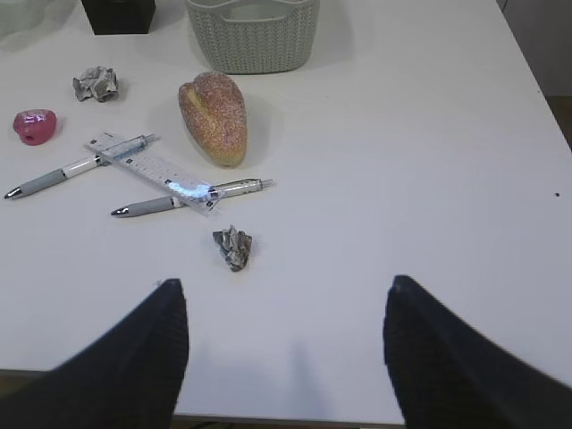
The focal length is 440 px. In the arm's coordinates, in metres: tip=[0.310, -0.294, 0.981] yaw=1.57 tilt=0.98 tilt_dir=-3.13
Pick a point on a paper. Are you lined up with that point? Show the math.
Paper: pixel (234, 248)
Where the gripper would land if lowered vertically: (283, 399)
Gap right in the image ≈ -0.039 m
Gap up in the image ≈ 0.112 m
Image right, in the arm's axes = (cos(yaw), sin(yaw)) = (cos(1.57), sin(1.57)) = (0.001, 1.000)
Image up, in the arm's axes = (-sin(yaw), cos(yaw)) = (-1.000, 0.001)
Move = gap right × image right + gap up × image up = -0.039 × (0.001, 1.000) + 0.112 × (-1.000, 0.001) = (-0.112, -0.039) m
Target = tip + move = (0.310, -0.294) + (-0.112, -0.039) = (0.198, -0.333) m
Distance to move = √((-0.112)² + (-0.039)²) = 0.119 m
Lined up (within 0.02 m)? 0.119 ≥ 0.02, so no
